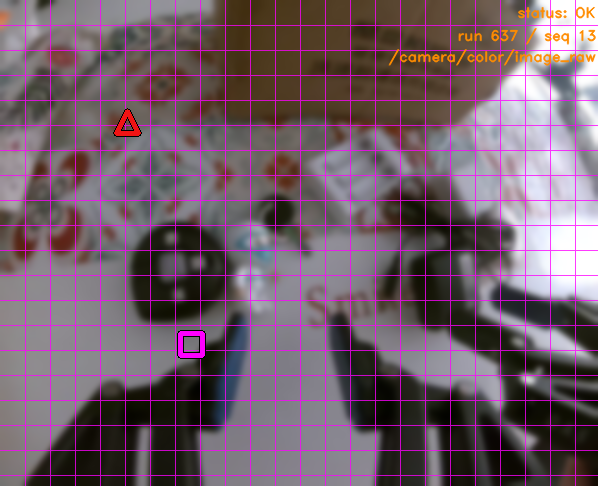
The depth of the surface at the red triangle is 16.7 cm.
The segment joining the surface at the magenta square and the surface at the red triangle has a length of 17.3 cm.
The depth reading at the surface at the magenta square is 14.2 cm.
